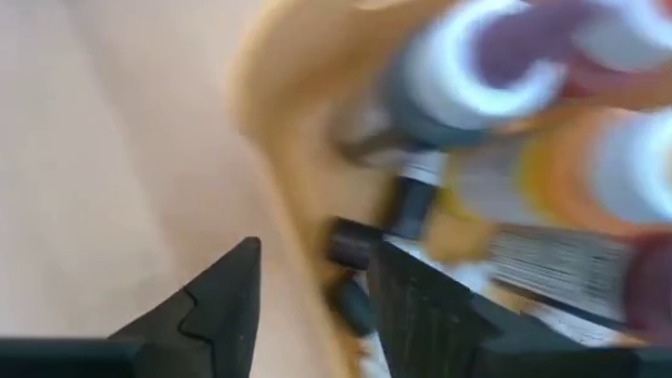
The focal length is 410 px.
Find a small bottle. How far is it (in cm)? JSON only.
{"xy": [584, 175], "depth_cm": 10.6}
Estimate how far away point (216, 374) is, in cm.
6.2
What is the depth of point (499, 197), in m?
0.140
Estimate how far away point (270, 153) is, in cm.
17.8
